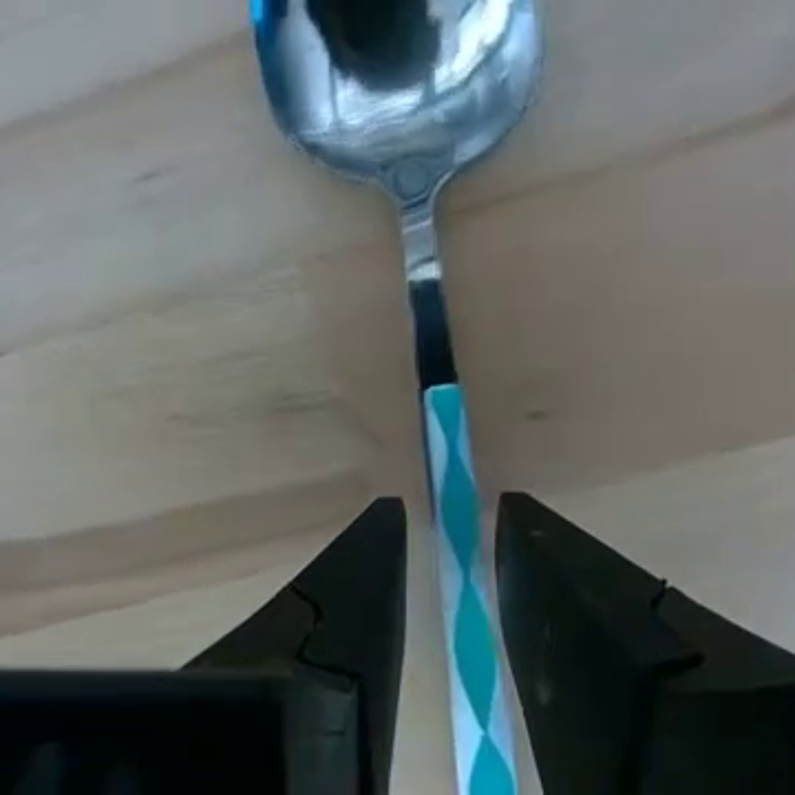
### For the gripper to back away from the spoon at (405, 89), is the correct image-space direction up or down?
down

### In the image, is the spoon at (405, 89) down or up with respect to the handle at (453, 542)?
up

